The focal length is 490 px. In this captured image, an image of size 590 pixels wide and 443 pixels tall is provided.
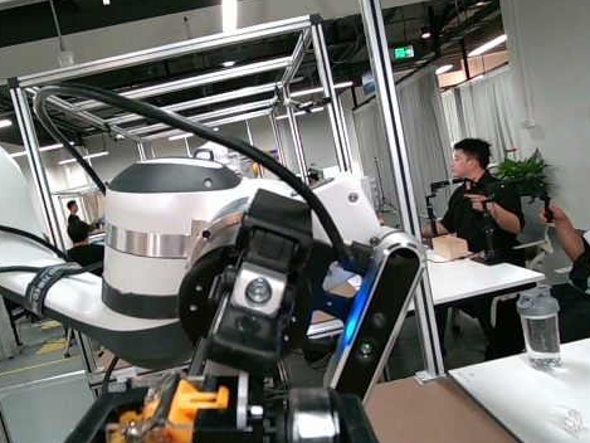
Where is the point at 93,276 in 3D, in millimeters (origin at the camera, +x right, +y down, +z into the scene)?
(-178, 48, 418)

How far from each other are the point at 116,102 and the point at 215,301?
120 mm

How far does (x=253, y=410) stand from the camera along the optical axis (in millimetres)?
132

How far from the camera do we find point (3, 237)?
426 mm

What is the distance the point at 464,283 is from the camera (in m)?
2.128

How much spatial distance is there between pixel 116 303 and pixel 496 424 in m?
0.962

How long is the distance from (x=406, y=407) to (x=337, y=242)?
1.041m

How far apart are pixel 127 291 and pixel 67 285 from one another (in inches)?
3.18

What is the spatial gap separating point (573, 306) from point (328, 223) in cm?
214.2

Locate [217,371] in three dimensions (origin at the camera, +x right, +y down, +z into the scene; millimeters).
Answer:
(-37, 72, 227)

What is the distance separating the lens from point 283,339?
266 millimetres

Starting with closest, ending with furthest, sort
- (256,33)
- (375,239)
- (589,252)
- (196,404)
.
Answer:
(196,404), (375,239), (256,33), (589,252)

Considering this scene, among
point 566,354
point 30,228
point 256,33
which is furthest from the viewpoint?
point 256,33

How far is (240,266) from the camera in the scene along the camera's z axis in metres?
0.242

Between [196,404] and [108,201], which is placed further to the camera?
[108,201]

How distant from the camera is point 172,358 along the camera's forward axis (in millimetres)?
361

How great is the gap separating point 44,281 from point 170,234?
14.5 cm

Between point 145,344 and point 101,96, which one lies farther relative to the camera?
point 145,344

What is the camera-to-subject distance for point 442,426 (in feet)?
3.538

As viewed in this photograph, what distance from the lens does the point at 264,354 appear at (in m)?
0.220

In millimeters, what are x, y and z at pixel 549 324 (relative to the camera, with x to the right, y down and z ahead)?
(619, 252, 1212)

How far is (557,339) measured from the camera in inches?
48.51

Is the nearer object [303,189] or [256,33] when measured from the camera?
[303,189]
